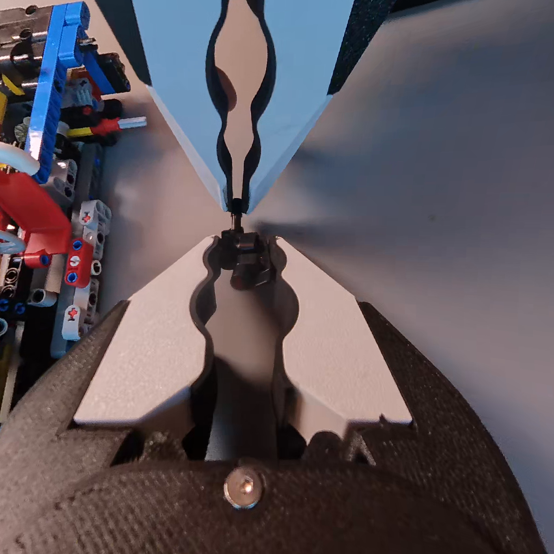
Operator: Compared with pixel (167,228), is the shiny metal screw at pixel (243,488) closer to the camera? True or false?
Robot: True.
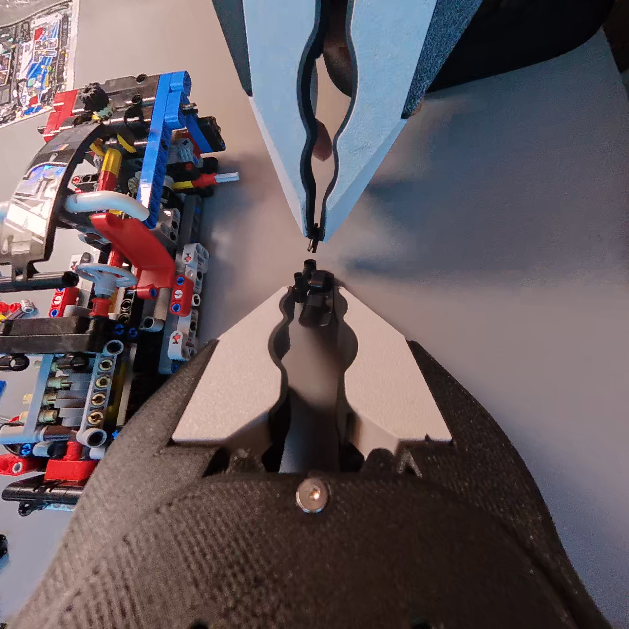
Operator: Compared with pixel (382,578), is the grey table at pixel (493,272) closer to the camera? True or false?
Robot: False.
